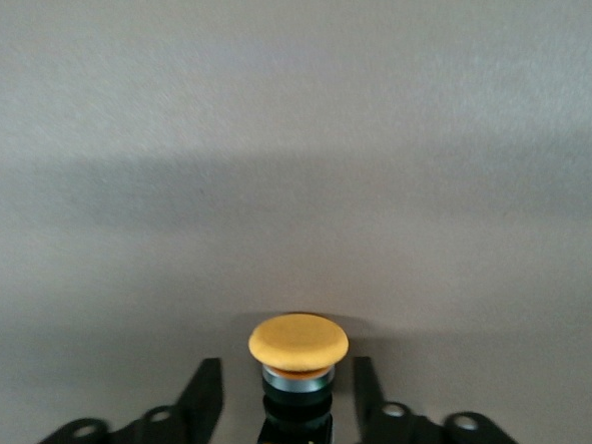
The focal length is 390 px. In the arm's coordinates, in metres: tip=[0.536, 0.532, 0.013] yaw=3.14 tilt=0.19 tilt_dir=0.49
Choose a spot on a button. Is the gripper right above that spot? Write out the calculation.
Button: pixel (299, 343)
Going straight down, the gripper lands at: (287, 375)
Offset right in the image: about 0.009 m
Offset up in the image: about 0.024 m
Image right, in the arm's axes = (cos(yaw), sin(yaw)) = (cos(3.14), sin(3.14)) = (-1.000, 0.002)
Image up, in the arm's axes = (-sin(yaw), cos(yaw)) = (-0.002, -1.000)
Move = offset right * image right + offset up * image up = 0.009 * (-1.000, 0.002) + 0.024 * (-0.002, -1.000) = (-0.009, -0.024) m
Target = tip + move = (0.536, 0.532) + (-0.009, -0.024) = (0.527, 0.508) m
Length of the move = sqrt((-0.009)^2 + (-0.024)^2) = 0.026 m
Lined up (within 0.02 m)? 0.026 >= 0.02, so no
